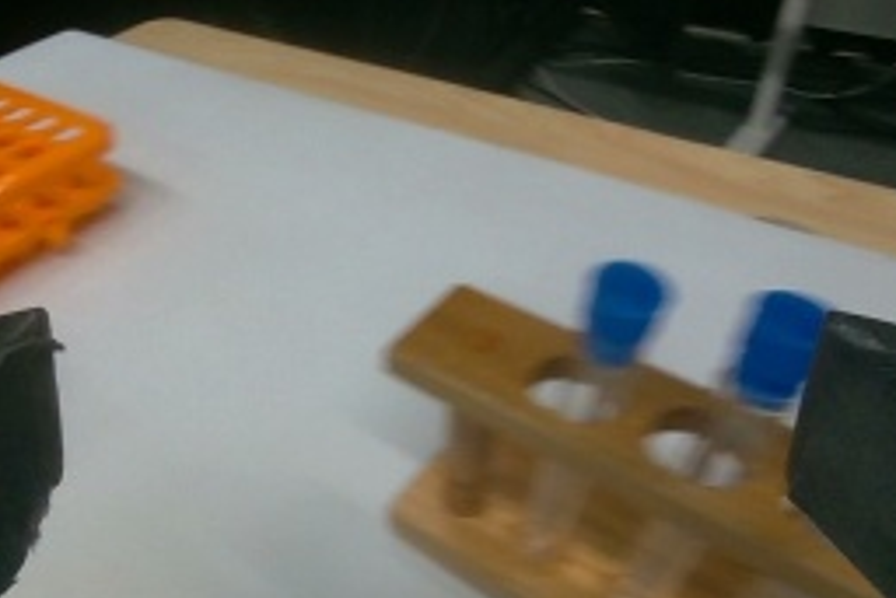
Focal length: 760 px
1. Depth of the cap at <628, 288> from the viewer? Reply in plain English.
The cap at <628, 288> lies at roughly 154 mm from the camera.
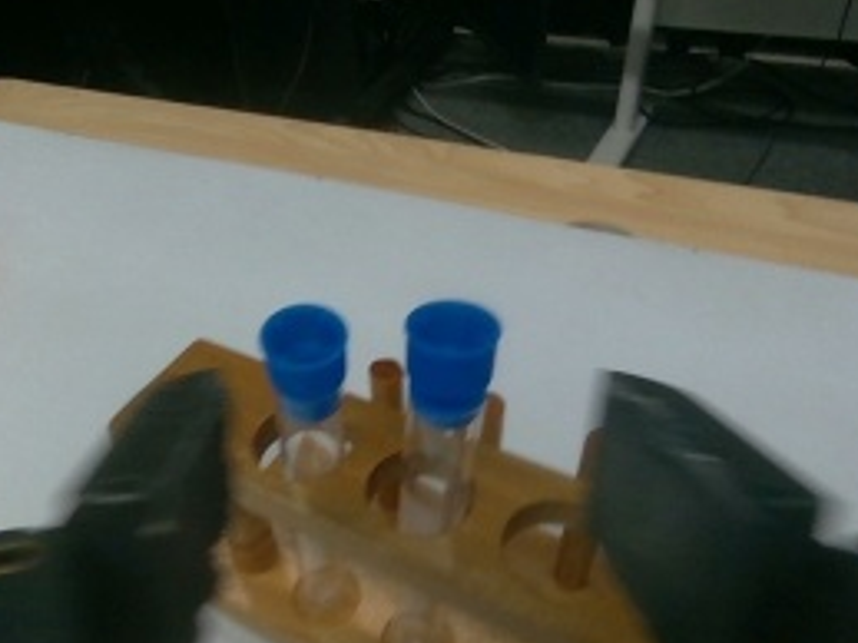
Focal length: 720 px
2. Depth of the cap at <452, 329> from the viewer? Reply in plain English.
The cap at <452, 329> lies at roughly 124 mm from the camera.
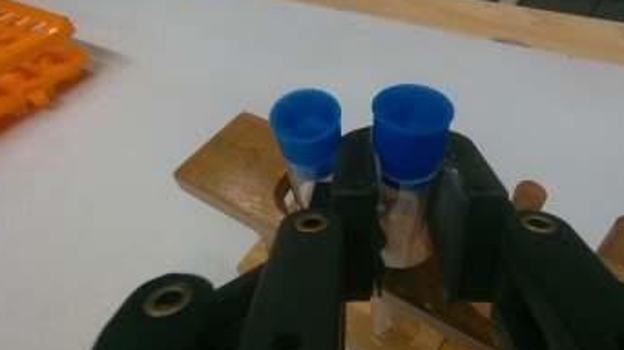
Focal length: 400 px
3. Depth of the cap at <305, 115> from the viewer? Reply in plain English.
The cap at <305, 115> lies at roughly 79 mm from the camera.
